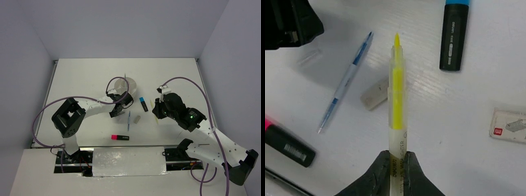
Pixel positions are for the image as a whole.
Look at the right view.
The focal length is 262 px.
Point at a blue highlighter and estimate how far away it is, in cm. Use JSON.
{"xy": [455, 23], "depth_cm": 29.1}
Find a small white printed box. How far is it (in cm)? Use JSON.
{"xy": [517, 126], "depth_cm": 27.3}
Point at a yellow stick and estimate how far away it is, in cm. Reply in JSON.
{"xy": [397, 93], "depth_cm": 12.8}
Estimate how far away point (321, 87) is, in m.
0.342
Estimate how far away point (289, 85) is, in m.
0.352
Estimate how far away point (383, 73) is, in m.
0.324
